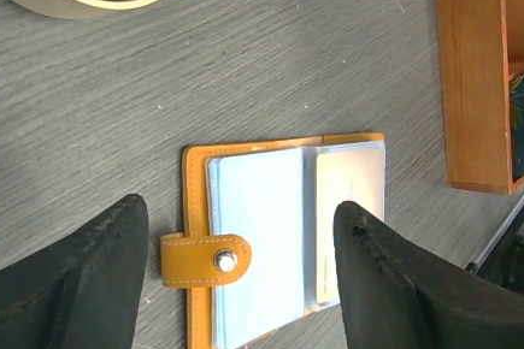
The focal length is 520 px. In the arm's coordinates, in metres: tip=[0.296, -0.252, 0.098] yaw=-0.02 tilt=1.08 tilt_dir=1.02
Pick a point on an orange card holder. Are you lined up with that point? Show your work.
Orange card holder: pixel (206, 259)
Spot straight below the gripper: (97, 186)
Gap right in the picture ≈ 0.038 m
Gap up in the picture ≈ -0.031 m
Picture right, in the arm's axes = (cos(yaw), sin(yaw)) = (cos(-0.02), sin(-0.02)) = (1.000, -0.020)
Picture up, in the arm's axes = (-sin(yaw), cos(yaw)) = (0.020, 1.000)
Move = gap right · picture right + gap up · picture up = 0.038 · (1.000, -0.020) + (-0.031) · (0.020, 1.000) = (0.037, -0.032) m
Goal = tip + move = (0.296, -0.252) + (0.037, -0.032) = (0.333, -0.284) m
Length of the move = √(0.037² + (-0.032)²) = 0.049 m
Lined up (within 0.02 m)? 0.049 ≥ 0.02, so no
